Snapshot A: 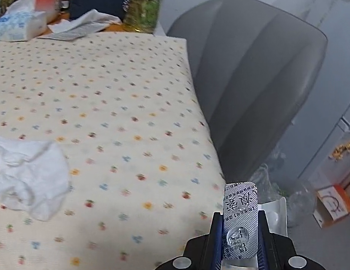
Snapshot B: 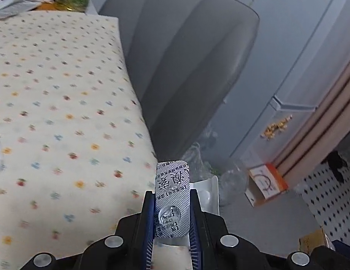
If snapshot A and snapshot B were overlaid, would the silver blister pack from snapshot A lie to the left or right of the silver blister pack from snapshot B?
right
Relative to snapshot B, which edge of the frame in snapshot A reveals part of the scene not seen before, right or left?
left
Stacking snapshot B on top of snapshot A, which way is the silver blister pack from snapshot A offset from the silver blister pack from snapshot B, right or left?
right
